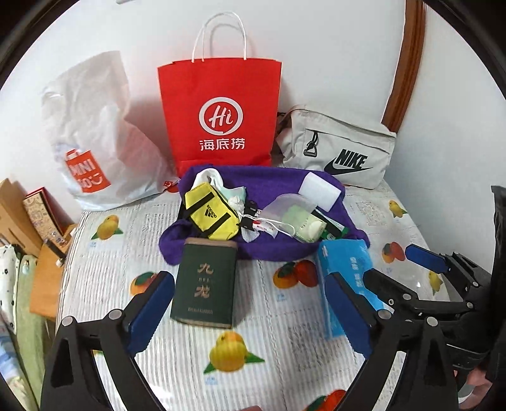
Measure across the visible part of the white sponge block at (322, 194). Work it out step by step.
Real size ≈ 8.0 cm
Edges: (302, 182), (335, 202)
Apparent size = √((335 − 302)² + (202 − 182)²) = 39 px
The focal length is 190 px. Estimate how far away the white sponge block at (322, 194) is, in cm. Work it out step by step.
Depth = focal length × real size / apparent size = 190 × 8.0 / 39 = 39.0 cm
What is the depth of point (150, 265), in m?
0.30
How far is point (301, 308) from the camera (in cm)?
27.9
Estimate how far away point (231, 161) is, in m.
0.42
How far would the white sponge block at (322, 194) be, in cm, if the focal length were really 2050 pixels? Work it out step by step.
Depth = focal length × real size / apparent size = 2050 × 8.0 / 39 = 420.5 cm
